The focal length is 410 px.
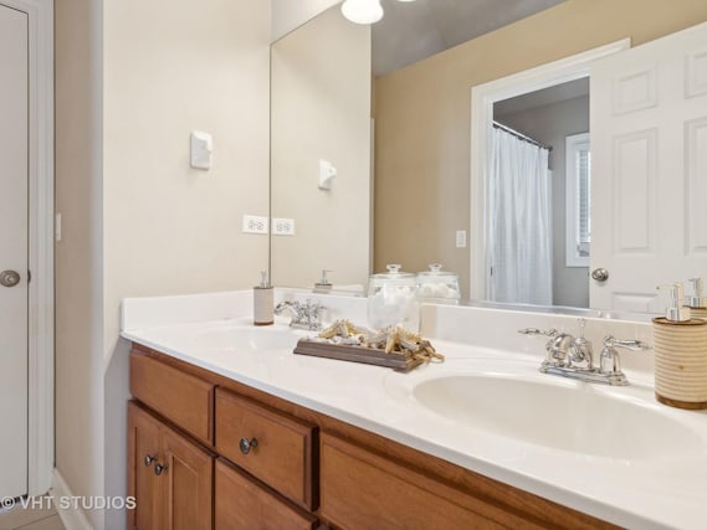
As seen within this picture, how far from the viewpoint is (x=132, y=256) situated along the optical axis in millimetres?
1303

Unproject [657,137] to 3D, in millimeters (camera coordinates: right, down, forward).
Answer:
(639, -269, 846)

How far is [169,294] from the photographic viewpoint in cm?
139

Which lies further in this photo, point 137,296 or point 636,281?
point 137,296

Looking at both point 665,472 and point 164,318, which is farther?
point 164,318

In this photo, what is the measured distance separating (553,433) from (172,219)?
1.28m

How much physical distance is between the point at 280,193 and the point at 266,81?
0.47 meters

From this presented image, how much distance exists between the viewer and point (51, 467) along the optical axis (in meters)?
1.72

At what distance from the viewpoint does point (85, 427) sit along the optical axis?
55.9 inches

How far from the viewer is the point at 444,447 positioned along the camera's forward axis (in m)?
0.49

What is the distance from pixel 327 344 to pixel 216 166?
2.97 feet

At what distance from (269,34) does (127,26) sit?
0.60 meters

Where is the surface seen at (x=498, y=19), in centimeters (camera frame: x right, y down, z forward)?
(39, -67, 109)

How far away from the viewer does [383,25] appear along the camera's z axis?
54.8 inches

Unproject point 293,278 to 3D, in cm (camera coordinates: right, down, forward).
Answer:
(-24, 6, 166)

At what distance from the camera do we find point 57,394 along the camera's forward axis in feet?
5.58

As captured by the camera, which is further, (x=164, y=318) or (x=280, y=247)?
(x=280, y=247)

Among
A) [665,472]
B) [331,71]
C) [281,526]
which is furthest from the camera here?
[331,71]

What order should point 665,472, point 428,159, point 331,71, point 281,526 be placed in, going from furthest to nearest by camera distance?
point 331,71, point 428,159, point 281,526, point 665,472

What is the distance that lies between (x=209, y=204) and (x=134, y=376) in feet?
2.09

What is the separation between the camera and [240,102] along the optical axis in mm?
1603

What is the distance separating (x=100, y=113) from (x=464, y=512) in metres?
1.41

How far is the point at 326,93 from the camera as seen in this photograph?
163 centimetres
